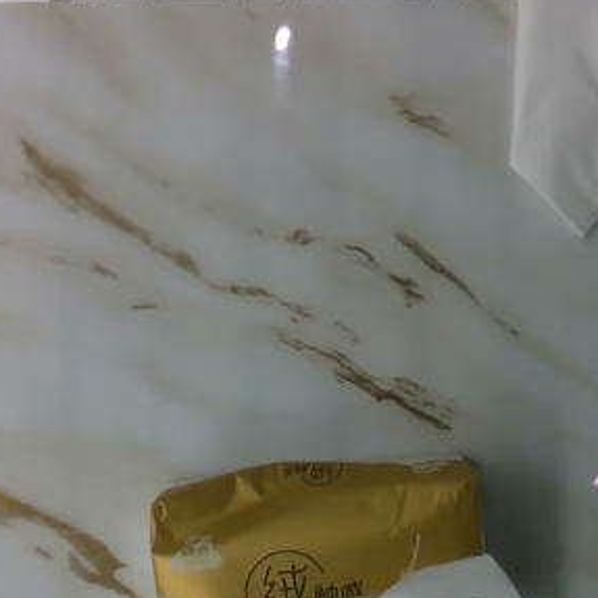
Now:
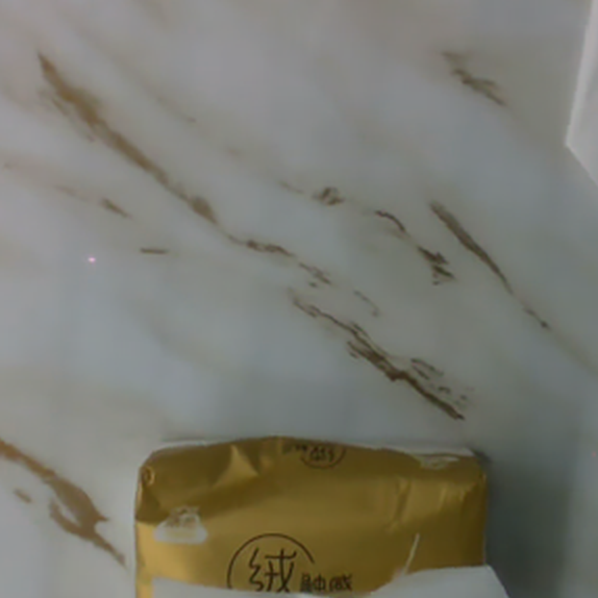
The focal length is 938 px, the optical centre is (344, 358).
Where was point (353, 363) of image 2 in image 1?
[340, 389]
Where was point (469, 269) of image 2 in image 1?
[438, 289]
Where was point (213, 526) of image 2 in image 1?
[226, 550]
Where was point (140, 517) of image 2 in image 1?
[156, 551]
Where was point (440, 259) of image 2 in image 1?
[410, 283]
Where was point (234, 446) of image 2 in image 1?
[237, 476]
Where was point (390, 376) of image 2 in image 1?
[377, 396]
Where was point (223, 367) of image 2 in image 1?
[220, 407]
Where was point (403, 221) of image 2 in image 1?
[371, 252]
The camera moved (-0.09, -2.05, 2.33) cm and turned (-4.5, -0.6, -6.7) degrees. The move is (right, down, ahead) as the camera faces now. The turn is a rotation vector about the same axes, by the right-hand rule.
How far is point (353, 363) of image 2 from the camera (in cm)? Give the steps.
Same point in image 1: (340, 389)
Lens distortion: small
With the camera's turn undone = (340, 389) rotated by (4.5, 0.6, 6.7) degrees = (351, 315)
Shift in y = 315 - 363 = -48 px
Pixels from centre = 315 - 358 = -43 px
Depth = (focal length × move down - pixels from centre × move ahead) / shift = (938 × (-2.05) - (-43) × 2.33) / (-48) = (-1922.9 - (-100.19)) / (-48) = -1822.71 / (-48) = 38.0 cm
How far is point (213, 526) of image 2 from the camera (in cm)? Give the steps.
Same point in image 1: (226, 550)
Lens distortion: small
With the camera's turn undone = (226, 550) rotated by (4.5, 0.6, 6.7) degrees = (220, 460)
Shift in y = 460 - 526 = -66 px
Pixels from centre = 460 - 358 = 102 px
Depth = (focal length × move down - pixels from centre × move ahead) / shift = (938 × (-2.05) - 102 × 2.33) / (-66) = (-1922.9 - 237.66) / (-66) = -2160.56 / (-66) = 32.7 cm
